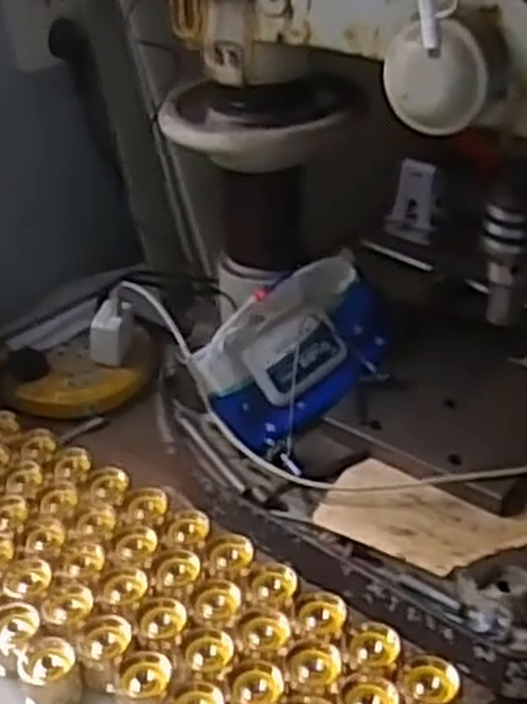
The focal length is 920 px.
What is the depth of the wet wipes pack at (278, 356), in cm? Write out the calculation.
Opposite edges: (216, 412), (371, 288)
Actual size ≈ 17.1 cm
Size in the image = √((371 − 216)² + (412 − 288)²) = 198 px
Distance from the camera = focal length × actual size ÷ size in the image = 920 × 17.1 ÷ 198 = 79.5 cm
